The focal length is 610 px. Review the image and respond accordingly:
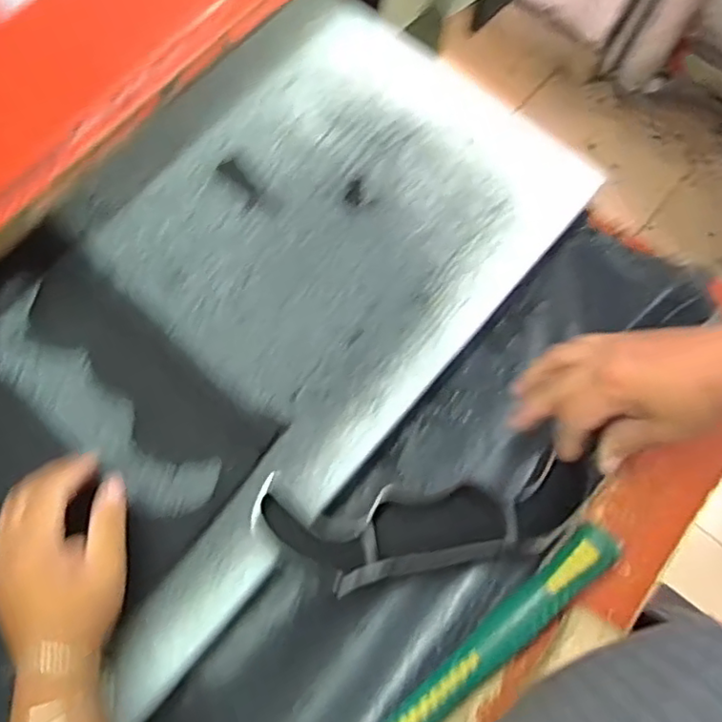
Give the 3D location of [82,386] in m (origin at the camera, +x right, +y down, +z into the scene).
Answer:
(-0.217, 0.019, 0.466)

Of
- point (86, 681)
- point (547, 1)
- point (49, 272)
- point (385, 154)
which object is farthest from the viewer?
point (547, 1)

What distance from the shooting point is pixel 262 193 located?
53.0 cm

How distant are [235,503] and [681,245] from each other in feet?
5.516

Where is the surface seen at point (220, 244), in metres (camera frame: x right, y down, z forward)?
(-0.122, -0.102, 0.517)

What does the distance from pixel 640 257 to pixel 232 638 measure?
46.4 centimetres

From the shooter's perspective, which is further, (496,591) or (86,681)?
(496,591)

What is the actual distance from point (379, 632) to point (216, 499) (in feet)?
0.510

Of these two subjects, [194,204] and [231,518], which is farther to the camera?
[194,204]

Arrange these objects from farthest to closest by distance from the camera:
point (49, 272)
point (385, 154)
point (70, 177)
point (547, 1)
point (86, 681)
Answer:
point (547, 1), point (385, 154), point (49, 272), point (70, 177), point (86, 681)

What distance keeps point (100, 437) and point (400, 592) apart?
0.837ft

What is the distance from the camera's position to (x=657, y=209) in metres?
1.768

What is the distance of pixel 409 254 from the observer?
1.710ft

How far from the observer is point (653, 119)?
1991 mm

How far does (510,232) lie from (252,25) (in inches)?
11.12

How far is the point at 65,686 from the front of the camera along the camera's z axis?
1.195 ft

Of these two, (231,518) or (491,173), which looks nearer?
(231,518)

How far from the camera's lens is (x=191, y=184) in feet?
1.745

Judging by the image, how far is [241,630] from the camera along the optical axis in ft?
1.512

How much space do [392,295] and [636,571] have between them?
0.282m

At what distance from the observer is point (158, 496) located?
1.484 ft

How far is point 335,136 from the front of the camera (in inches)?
21.55

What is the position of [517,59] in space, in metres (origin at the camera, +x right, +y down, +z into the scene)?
(0.506, -0.982, 1.944)
